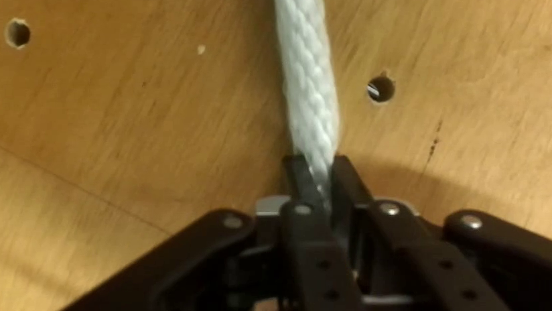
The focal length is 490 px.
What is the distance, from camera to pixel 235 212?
0.400 feet

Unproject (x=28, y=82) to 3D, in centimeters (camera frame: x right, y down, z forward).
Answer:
(-9.1, -2.7, 17.2)

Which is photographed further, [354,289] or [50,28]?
[50,28]

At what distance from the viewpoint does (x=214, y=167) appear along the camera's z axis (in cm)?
17.6

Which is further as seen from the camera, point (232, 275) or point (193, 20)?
point (193, 20)

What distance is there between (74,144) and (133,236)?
1.58 inches

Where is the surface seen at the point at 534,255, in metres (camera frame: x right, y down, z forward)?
(0.056, 0.021, 0.113)

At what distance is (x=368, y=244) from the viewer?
130 mm

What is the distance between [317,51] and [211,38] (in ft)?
0.130

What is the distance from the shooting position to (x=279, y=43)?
163 mm

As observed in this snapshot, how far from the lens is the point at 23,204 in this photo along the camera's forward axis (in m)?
0.176

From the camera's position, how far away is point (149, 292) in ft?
0.308

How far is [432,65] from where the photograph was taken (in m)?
0.175

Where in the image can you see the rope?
[301,15]

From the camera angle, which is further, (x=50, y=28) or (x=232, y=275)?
(x=50, y=28)

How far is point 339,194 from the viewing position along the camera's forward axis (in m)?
0.152

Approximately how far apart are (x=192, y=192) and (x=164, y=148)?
0.019 meters

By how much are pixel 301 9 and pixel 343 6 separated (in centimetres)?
2.3
